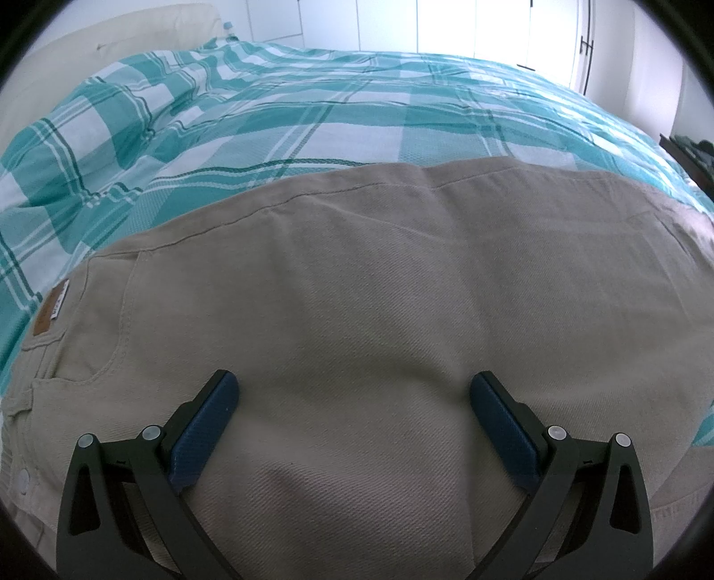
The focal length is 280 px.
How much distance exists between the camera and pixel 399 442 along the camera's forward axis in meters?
0.077

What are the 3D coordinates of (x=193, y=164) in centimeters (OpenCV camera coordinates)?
(-14.6, -11.9, 20.2)

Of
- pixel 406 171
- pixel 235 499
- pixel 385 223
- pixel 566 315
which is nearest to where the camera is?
pixel 235 499

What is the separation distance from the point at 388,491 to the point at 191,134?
417 mm

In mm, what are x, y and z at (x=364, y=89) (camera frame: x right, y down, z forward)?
(16, -288, 309)

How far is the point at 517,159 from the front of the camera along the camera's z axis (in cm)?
16.5

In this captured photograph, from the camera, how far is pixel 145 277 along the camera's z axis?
117 millimetres

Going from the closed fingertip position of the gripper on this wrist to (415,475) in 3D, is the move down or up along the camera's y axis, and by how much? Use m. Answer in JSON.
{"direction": "down", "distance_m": 0.020}

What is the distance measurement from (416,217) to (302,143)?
0.125m

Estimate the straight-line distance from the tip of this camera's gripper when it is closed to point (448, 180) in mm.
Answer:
116

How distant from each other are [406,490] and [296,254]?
101 mm

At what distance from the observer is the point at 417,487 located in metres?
0.065

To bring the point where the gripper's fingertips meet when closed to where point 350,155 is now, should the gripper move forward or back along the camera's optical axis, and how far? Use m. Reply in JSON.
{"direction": "forward", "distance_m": 0.040}

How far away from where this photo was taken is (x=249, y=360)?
0.312ft

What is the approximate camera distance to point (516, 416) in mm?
65

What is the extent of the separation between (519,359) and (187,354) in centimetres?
12.9

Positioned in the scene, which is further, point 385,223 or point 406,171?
point 406,171

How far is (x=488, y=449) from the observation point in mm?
73

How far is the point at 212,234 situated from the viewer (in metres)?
0.132

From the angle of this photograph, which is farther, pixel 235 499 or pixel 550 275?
pixel 550 275

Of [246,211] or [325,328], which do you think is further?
[246,211]

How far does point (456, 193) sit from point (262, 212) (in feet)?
0.348

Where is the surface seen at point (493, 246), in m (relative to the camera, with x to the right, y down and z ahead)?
(0.063, -0.021, 0.111)

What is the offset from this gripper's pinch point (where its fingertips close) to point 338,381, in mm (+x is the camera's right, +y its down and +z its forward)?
(-5, -6, -41)

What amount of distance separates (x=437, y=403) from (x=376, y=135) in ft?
0.639

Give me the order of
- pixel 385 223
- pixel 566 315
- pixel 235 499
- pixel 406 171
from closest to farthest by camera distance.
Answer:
pixel 235 499
pixel 566 315
pixel 385 223
pixel 406 171

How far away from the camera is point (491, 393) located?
76 millimetres
